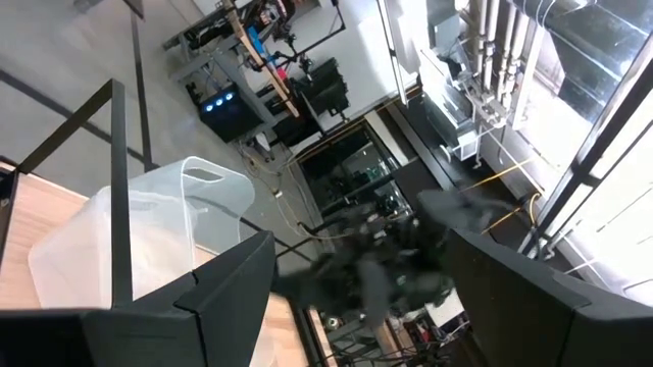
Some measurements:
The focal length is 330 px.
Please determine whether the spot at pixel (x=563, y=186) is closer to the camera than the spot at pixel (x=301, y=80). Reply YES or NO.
YES.

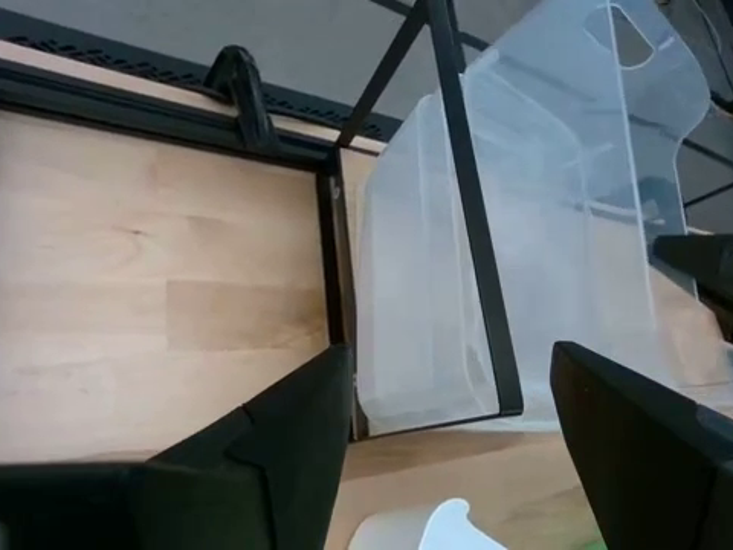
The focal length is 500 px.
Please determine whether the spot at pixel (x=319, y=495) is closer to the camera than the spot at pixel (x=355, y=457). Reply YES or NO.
YES.

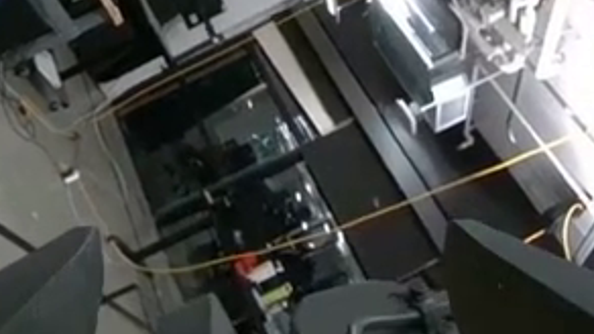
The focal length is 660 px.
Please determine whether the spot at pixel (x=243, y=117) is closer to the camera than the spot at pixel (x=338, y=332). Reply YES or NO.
NO.

